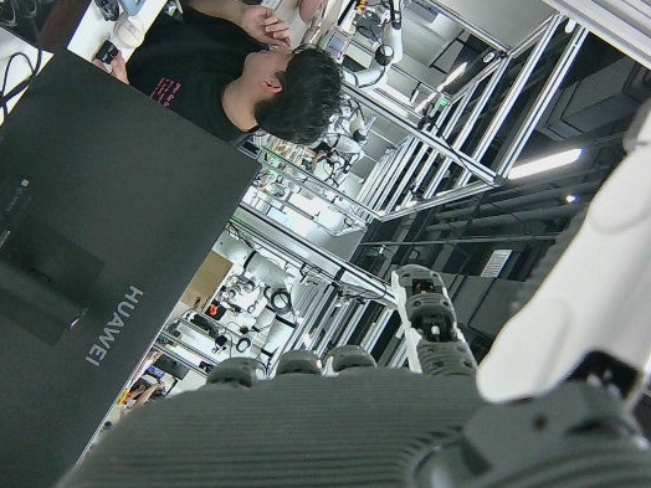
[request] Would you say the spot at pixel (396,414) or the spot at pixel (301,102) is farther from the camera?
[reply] spot at pixel (301,102)
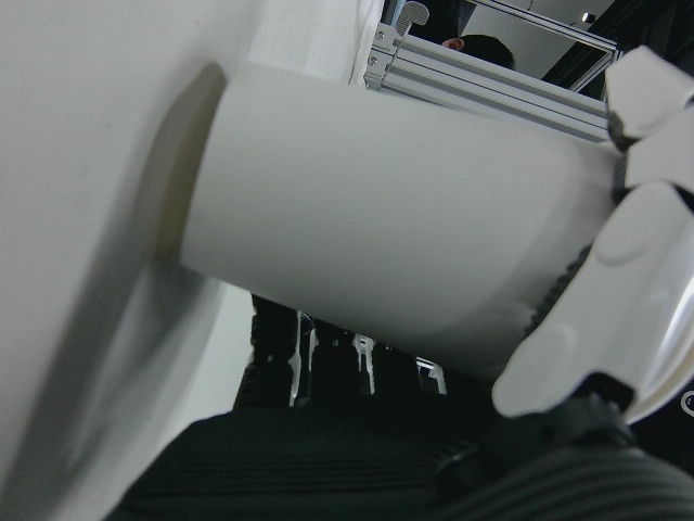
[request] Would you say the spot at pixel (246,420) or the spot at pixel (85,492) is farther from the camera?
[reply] spot at pixel (85,492)
